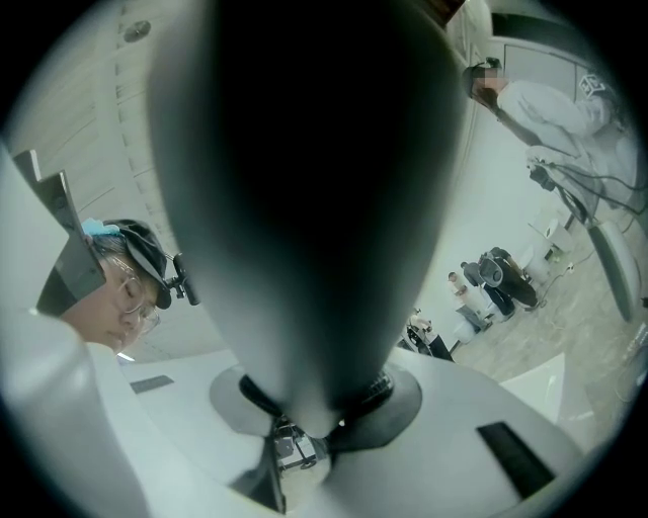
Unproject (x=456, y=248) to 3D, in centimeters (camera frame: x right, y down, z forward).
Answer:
(310.6, -27.9, 285.1)

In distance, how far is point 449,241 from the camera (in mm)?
2973

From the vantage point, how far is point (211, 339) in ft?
8.13

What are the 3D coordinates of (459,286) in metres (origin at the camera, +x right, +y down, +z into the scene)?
(3.315, 0.639, 2.919)

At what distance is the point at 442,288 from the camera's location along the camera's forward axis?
11.003 feet

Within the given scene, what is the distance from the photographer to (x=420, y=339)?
94.25 inches

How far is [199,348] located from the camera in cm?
245.6

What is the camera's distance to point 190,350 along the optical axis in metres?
2.36

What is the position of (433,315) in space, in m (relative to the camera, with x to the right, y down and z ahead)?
(3.244, 1.588, 3.696)

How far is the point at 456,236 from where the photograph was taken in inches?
109.40

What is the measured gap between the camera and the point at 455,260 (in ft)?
9.62

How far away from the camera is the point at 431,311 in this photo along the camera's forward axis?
3759 millimetres
